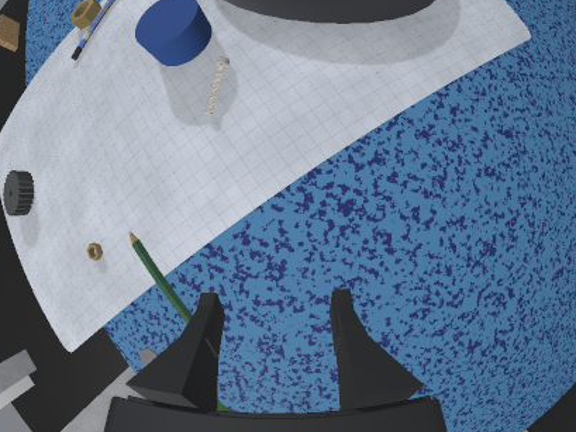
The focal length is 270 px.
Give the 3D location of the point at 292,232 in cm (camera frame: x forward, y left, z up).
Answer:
(17.1, -0.3, -1.1)

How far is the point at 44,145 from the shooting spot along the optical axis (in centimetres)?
18.6

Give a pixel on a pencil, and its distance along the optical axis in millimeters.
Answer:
(159, 279), 172 millimeters

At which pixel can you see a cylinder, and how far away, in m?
[173, 30], 0.138 m

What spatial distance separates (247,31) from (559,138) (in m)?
0.29

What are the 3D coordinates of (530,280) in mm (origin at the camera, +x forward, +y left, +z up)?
(157, -210, -54)

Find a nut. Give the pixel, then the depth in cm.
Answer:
(92, 251), 18.1 cm

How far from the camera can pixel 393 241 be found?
0.545 feet

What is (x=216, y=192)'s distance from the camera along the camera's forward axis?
173 mm

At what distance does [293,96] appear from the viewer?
0.17 metres

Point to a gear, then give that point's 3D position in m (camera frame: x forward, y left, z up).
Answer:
[19,193], at (0.168, 0.269, 0.027)

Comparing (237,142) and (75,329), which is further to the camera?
(75,329)

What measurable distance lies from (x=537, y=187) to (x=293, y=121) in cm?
21.0

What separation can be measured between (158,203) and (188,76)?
9.7cm

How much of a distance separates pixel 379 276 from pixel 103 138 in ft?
0.79

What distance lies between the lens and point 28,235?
193 mm

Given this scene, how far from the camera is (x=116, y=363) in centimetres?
116.9

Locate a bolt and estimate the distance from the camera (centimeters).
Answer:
[217, 83], 16.3 centimeters

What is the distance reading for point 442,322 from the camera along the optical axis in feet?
0.54

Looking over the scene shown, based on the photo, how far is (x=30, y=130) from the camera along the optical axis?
188 mm

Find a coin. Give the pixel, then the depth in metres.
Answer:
(147,356), 0.183 metres

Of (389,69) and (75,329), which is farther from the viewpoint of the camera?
(75,329)
